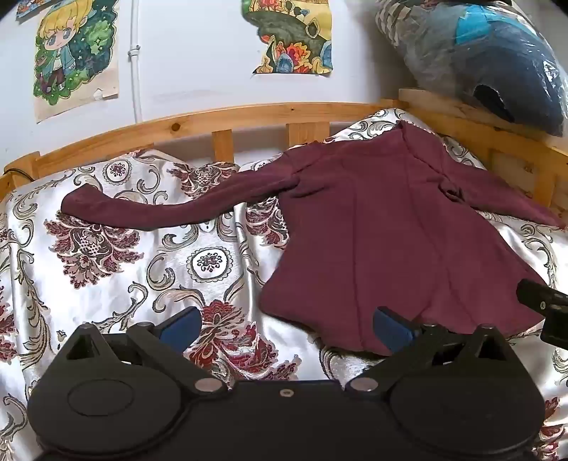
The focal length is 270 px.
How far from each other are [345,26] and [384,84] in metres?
0.242

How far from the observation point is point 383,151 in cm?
53.4

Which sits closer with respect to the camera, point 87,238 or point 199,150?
point 87,238

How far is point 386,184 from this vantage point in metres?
0.482

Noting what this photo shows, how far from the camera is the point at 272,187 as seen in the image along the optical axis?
18.31 inches

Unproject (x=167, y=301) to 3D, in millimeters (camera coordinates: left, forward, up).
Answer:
(153, 310, -74)

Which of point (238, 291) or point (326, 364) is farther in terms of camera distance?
point (238, 291)

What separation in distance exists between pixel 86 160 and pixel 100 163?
3.11 inches

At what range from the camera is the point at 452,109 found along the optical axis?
1.824 feet

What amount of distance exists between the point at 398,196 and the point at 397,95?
0.542 meters

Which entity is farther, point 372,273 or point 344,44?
point 344,44

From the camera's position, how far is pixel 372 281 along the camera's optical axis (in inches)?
12.64

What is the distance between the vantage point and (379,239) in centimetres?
37.7

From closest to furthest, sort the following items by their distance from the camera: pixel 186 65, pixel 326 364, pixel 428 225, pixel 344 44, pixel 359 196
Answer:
pixel 326 364
pixel 428 225
pixel 359 196
pixel 186 65
pixel 344 44

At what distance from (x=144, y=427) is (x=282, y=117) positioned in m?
0.677

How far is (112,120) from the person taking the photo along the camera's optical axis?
51.2 cm

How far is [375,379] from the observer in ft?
0.200

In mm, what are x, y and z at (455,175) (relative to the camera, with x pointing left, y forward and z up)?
(-363, 476, 147)

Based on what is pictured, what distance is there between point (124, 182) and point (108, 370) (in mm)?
508

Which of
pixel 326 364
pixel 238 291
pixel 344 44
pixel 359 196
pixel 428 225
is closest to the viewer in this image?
pixel 326 364

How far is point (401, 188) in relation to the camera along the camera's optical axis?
0.474 meters

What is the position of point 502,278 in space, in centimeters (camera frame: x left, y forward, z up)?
(-29.9, 27.8, -4.8)

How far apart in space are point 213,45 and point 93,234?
53.8 centimetres
